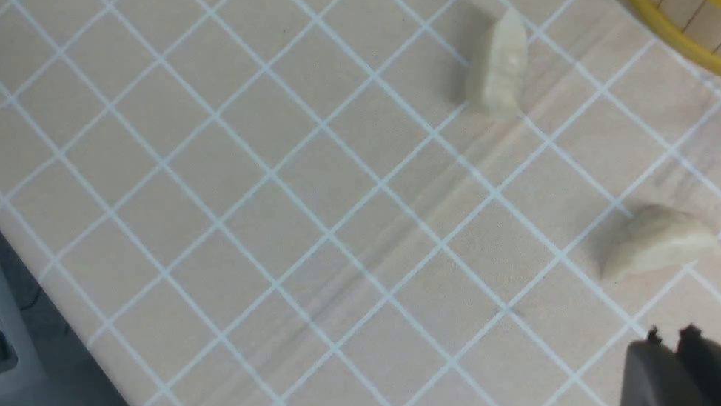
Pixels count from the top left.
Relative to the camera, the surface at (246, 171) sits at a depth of 39 cm.
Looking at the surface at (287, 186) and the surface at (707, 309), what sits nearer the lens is the surface at (707, 309).
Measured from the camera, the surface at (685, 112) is 35 cm away.
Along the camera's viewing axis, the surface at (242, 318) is 37 cm out.
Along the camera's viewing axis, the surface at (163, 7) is 42 cm out.
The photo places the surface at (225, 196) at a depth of 39 cm.
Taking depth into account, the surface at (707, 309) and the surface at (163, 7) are 35 cm apart.
